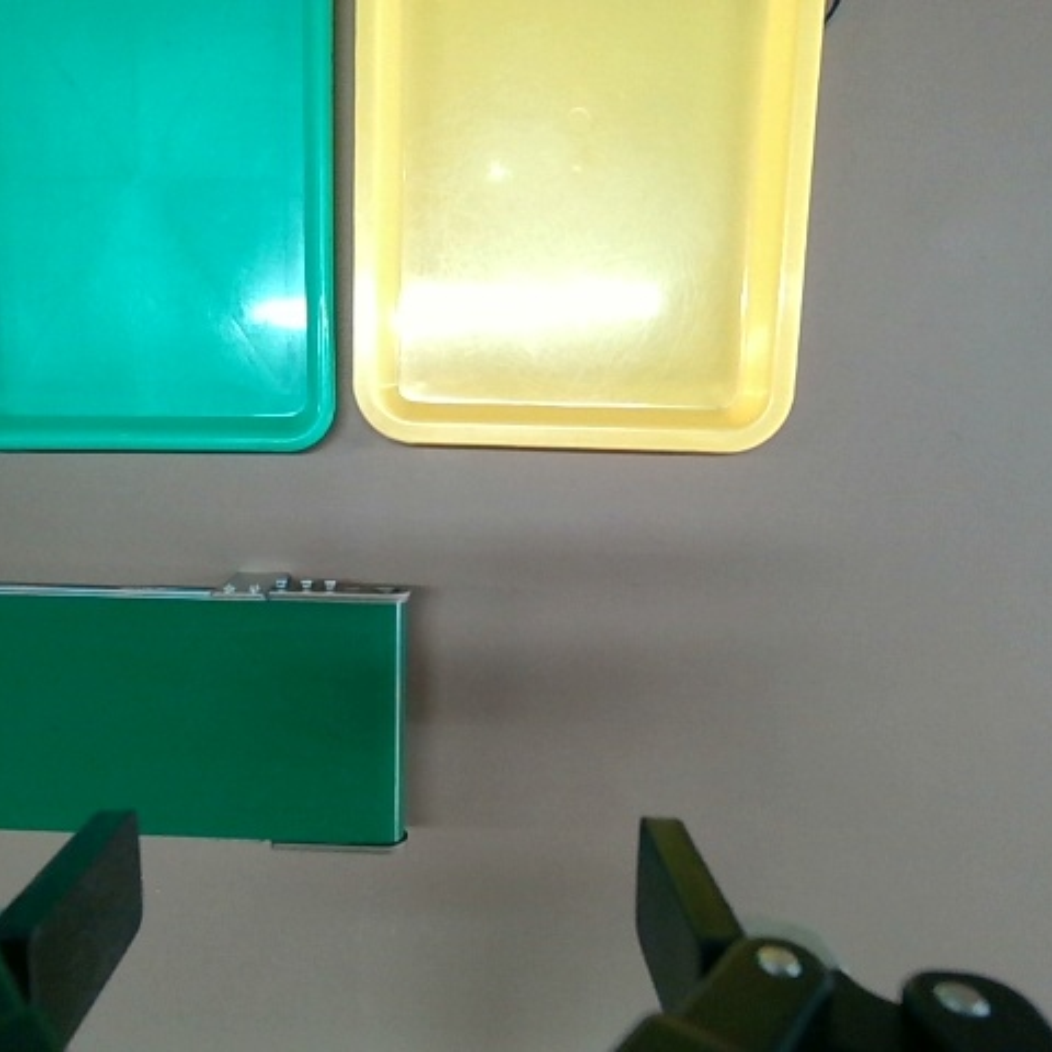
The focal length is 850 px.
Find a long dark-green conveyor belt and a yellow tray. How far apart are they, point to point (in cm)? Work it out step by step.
Long dark-green conveyor belt: pixel (73, 700), depth ≈ 50.4 cm
Yellow tray: pixel (590, 220), depth ≈ 52.0 cm
Offset across the image ≈ 42.7 cm
Depth offset = 52.0 - 50.4 = 1.6 cm
Total distance = sqrt(offset across the image^2 + depth offset^2) = sqrt(42.7^2 + 1.6^2) = 42.7 cm
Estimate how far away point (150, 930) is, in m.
0.601
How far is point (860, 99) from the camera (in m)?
0.503
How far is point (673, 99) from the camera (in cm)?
50.8
